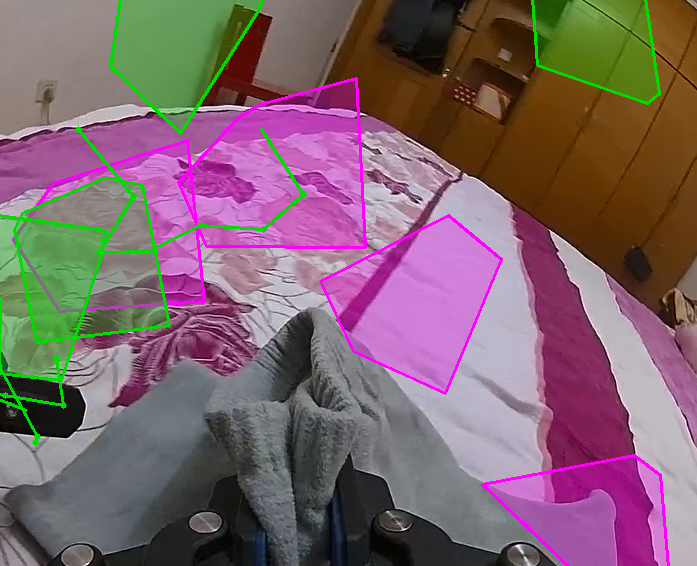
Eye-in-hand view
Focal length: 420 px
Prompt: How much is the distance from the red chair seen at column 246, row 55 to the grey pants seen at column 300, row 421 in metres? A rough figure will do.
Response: 2.29 m

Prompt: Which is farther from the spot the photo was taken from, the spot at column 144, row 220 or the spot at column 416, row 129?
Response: the spot at column 416, row 129

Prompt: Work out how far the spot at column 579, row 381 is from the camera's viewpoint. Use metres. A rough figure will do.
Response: 0.47 m

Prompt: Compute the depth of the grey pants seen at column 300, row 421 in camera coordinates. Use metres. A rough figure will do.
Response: 0.09 m

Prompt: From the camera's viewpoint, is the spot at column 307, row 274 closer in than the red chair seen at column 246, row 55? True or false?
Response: true

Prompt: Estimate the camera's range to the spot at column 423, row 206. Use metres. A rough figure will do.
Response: 0.70 m

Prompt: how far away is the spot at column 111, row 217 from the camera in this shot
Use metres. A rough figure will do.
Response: 0.30 m

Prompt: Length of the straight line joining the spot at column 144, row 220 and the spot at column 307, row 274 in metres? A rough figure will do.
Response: 0.15 m

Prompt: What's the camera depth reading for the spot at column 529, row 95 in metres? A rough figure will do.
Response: 2.33 m

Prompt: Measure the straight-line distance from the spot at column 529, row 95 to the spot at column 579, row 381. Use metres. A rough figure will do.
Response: 2.46 m

